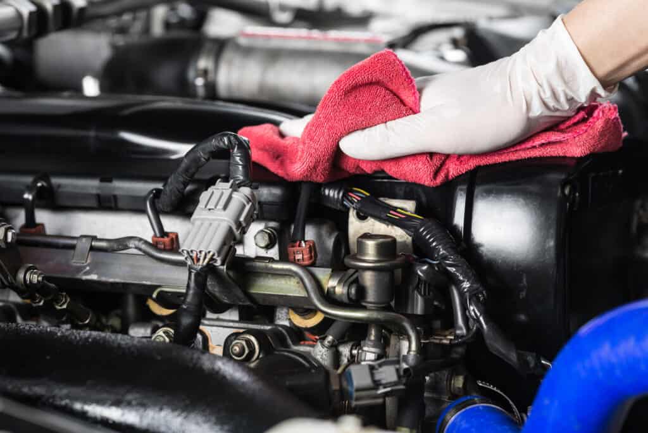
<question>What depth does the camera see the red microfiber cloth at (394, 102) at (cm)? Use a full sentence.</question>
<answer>The distance from the camera to the red microfiber cloth at (394, 102) is 66.5 cm.</answer>
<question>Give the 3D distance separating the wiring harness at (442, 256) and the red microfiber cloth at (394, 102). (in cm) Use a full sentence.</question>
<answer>The distance from the wiring harness at (442, 256) to the red microfiber cloth at (394, 102) is 11.1 cm.</answer>
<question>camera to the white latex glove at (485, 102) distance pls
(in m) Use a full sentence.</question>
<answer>The white latex glove at (485, 102) lies at roughly 0.646 m from the camera.</answer>
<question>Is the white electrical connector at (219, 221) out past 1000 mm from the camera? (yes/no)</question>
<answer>no</answer>
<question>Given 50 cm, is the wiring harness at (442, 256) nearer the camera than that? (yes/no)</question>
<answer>no</answer>
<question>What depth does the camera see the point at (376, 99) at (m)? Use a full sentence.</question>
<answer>The z-distance from the camera to the point at (376, 99) is 0.658 m.</answer>
